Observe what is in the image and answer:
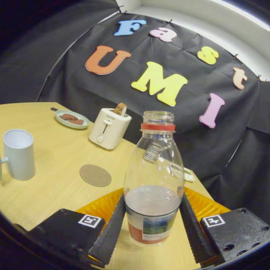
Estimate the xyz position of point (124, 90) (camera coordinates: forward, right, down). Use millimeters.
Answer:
(821, -83, -350)

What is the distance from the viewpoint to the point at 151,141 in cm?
10.5

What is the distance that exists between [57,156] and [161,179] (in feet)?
1.19

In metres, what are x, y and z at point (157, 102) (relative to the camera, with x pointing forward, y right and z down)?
(0.825, 0.151, -0.256)

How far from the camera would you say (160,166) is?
97 millimetres

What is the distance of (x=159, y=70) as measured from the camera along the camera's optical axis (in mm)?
790

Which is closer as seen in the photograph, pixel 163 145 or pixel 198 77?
pixel 163 145

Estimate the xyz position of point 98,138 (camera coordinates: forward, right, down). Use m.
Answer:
(0.500, -0.151, 0.016)

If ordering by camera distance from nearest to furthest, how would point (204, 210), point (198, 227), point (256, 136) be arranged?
1. point (198, 227)
2. point (204, 210)
3. point (256, 136)

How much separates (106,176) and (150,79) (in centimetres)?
77.0

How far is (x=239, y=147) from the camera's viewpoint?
810 millimetres

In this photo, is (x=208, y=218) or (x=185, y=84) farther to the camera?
(x=185, y=84)

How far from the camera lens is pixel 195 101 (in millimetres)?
811

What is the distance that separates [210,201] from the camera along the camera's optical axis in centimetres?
8.5

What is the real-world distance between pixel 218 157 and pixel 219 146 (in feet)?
0.36

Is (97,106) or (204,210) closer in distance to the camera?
(204,210)

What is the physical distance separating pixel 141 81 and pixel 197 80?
0.43 meters

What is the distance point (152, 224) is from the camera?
9.2cm

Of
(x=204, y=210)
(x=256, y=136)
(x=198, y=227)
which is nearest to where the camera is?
(x=198, y=227)

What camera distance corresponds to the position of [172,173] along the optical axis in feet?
0.32

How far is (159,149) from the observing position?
0.10m

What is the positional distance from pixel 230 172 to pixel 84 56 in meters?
1.69

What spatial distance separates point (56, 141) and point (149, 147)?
434mm
